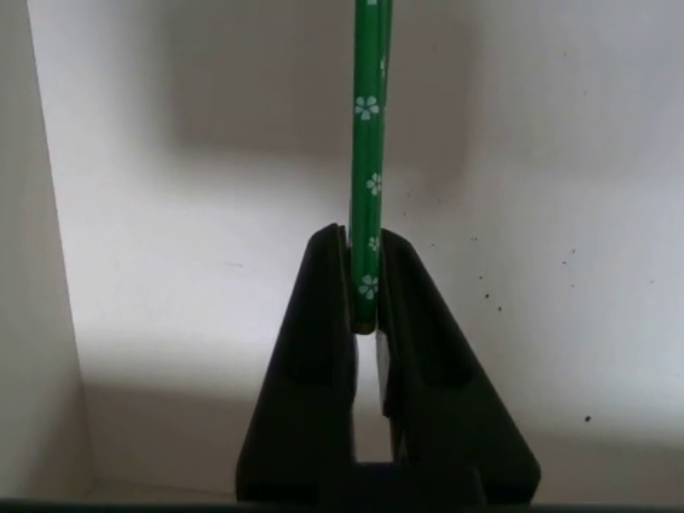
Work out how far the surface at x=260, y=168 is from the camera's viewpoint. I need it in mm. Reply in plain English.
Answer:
Somewhere near 163 mm.
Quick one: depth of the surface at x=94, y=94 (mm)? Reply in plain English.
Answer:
151 mm, roughly.
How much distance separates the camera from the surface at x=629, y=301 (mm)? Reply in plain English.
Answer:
183 mm, roughly.
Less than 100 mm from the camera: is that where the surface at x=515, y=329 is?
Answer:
No
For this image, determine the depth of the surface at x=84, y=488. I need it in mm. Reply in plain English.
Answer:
Estimated at 206 mm.
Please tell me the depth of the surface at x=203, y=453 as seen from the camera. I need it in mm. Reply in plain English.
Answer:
About 210 mm.
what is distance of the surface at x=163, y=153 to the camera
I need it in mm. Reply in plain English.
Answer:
Depth: 160 mm.
